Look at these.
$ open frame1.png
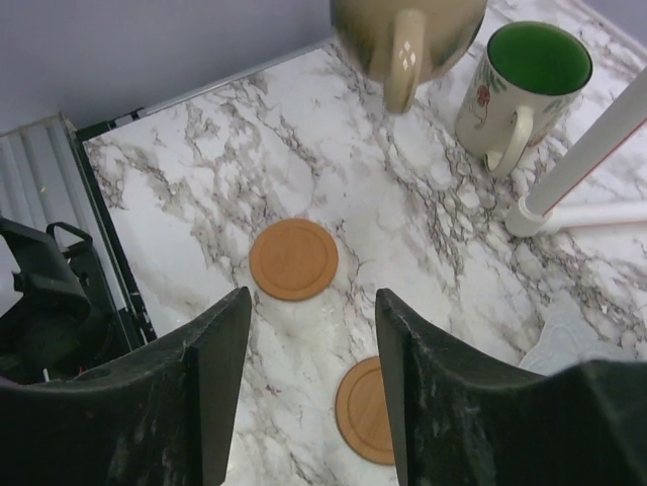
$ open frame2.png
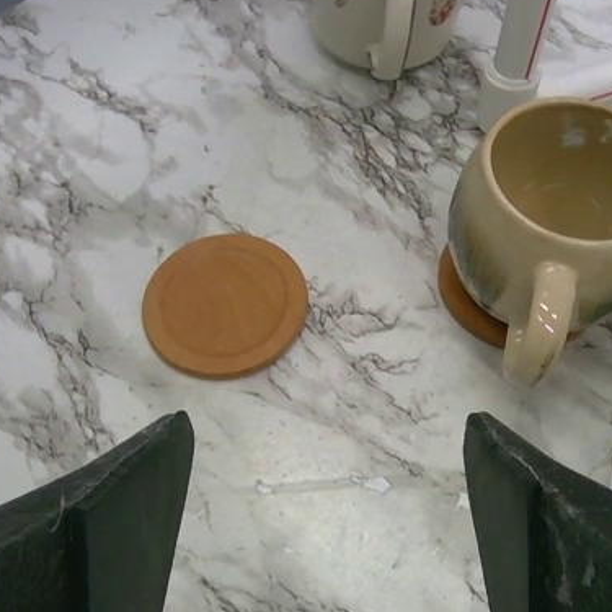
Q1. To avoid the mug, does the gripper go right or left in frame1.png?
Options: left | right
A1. left

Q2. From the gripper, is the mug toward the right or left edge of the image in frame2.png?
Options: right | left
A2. right

